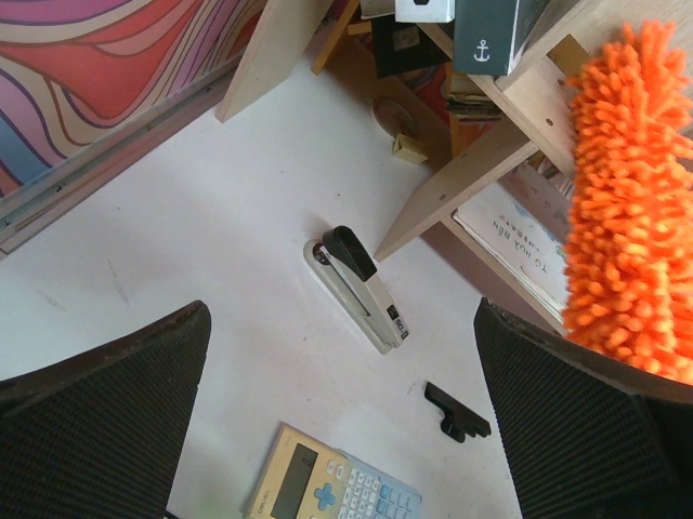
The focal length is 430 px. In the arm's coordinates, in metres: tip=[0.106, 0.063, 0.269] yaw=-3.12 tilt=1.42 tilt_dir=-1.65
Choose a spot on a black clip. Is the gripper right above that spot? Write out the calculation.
Black clip: at (460, 421)
Where the gripper would land: (175, 417)
Error right in the picture ≈ 0.305 m
Error up in the picture ≈ 0.017 m
Picture right, in the arm's axes = (cos(yaw), sin(yaw)) = (cos(-3.12), sin(-3.12)) = (-1.000, -0.022)
Picture up, in the arm's axes = (-sin(yaw), cos(yaw)) = (0.022, -1.000)
Move = error right × picture right + error up × picture up = 0.305 × (-1.000, -0.022) + 0.017 × (0.022, -1.000) = (-0.305, -0.024) m
New position = tip + move = (0.106, 0.063) + (-0.305, -0.024) = (-0.199, 0.039) m
Length of the move = √((-0.305)² + (-0.024)²) = 0.306 m
Lined up (within 0.02 m)? 0.306 ≥ 0.02, so no
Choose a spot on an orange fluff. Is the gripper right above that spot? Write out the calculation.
Orange fluff: at (629, 310)
Where the gripper would land: (175, 417)
Error right in the picture ≈ 0.211 m
Error up in the picture ≈ 0.043 m
Picture right, in the arm's axes = (cos(yaw), sin(yaw)) = (cos(-3.12), sin(-3.12)) = (-1.000, -0.022)
Picture up, in the arm's axes = (-sin(yaw), cos(yaw)) = (0.022, -1.000)
Move = error right × picture right + error up × picture up = 0.211 × (-1.000, -0.022) + 0.043 × (0.022, -1.000) = (-0.210, -0.048) m
New position = tip + move = (0.106, 0.063) + (-0.210, -0.048) = (-0.104, 0.015) m
Length of the move = √((-0.210)² + (-0.048)²) = 0.215 m
Lined up (within 0.02 m)? 0.215 ≥ 0.02, so no
